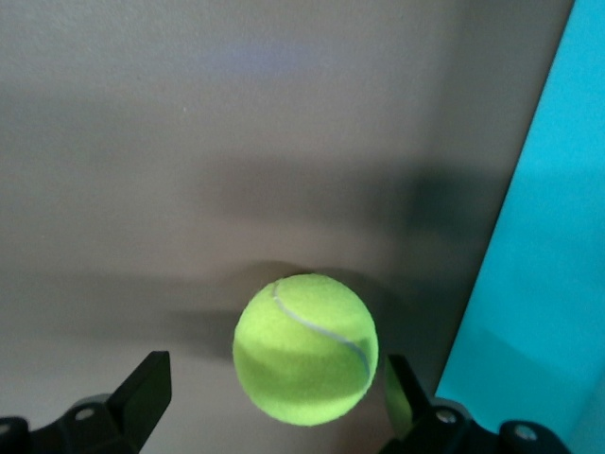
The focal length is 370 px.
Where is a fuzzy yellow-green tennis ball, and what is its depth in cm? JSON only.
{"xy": [305, 342], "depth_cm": 14.5}
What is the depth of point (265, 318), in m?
0.154
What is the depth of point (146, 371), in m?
0.131
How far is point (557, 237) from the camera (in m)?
0.151
